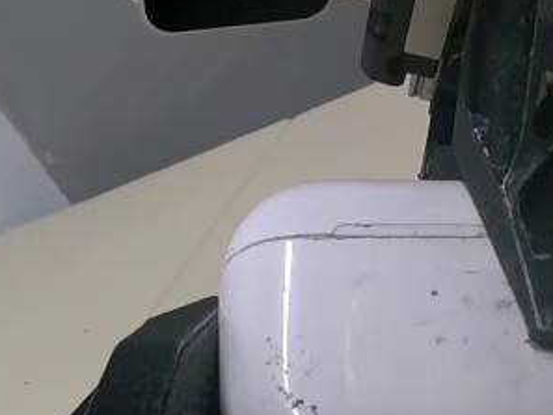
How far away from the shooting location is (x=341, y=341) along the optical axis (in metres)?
0.081

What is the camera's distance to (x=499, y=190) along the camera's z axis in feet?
0.272

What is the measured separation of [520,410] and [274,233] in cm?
3.7

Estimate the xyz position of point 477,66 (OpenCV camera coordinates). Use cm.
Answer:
(2.8, -2.0, 10.1)

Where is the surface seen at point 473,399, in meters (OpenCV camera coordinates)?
(0.021, 0.021, 0.075)

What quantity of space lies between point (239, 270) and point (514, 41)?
47mm

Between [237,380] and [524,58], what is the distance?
0.054m

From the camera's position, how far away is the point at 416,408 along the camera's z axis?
0.248 feet

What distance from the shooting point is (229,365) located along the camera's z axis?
0.084m

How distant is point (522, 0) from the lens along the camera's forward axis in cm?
9.7

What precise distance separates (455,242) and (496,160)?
11 mm

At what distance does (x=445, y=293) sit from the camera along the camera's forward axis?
83 millimetres

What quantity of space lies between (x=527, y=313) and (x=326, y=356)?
2.3 cm

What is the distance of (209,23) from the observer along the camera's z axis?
0.152 metres

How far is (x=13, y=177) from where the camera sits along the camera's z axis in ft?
2.875

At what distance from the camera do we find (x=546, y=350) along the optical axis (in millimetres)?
78

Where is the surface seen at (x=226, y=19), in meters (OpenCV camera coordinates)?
(-0.010, -0.038, 0.152)
